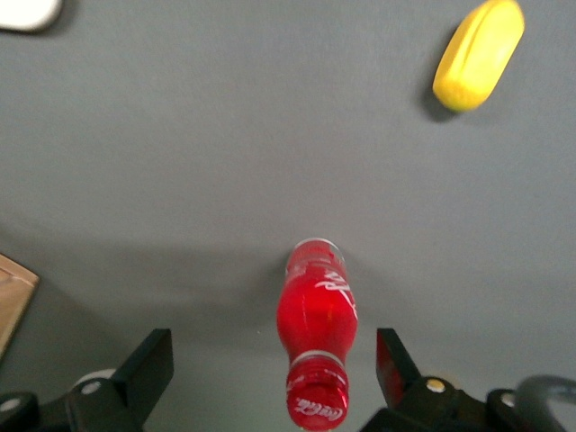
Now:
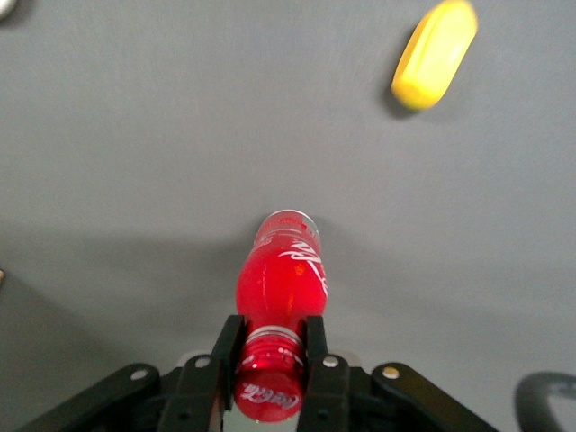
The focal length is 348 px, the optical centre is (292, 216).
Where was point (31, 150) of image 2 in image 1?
[68, 156]
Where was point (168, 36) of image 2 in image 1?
[205, 41]
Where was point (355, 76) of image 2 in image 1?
[394, 79]
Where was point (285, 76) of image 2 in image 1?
[322, 80]
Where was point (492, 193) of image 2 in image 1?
[537, 199]
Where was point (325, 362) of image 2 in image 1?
on the gripper
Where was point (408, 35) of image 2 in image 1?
[449, 35]
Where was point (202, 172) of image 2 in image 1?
[236, 177]
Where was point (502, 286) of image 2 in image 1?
[548, 297]
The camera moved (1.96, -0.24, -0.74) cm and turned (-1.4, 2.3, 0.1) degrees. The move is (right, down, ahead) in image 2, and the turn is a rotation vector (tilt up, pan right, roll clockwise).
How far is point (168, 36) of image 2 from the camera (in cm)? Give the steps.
Same point in image 1: (205, 41)
Lens distortion: small
Corrected for the turn = (205, 41) rotated by (1.4, -2.3, -0.1) degrees = (188, 28)
Disparity in x = 188 - 168 = 20 px
Pixels from centre = 188 - 292 = -104 px
Depth = (focal length * move right - pixels from centre * move ahead) / disparity = (348 * 1.96 - (-104) * (-0.74)) / 20 = (682.08 - 76.96) / 20 = 605.12 / 20 = 30.3 cm
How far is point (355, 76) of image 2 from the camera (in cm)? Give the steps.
Same point in image 1: (394, 79)
Lens distortion: small
Corrected for the turn = (394, 79) rotated by (1.4, -2.3, -0.1) degrees = (380, 70)
Disparity in x = 380 - 355 = 25 px
Pixels from centre = 380 - 292 = 88 px
Depth = (focal length * move right - pixels from centre * move ahead) / disparity = (348 * 1.96 - 88 * (-0.74)) / 25 = (682.08 - (-65.12)) / 25 = 747.2 / 25 = 29.9 cm
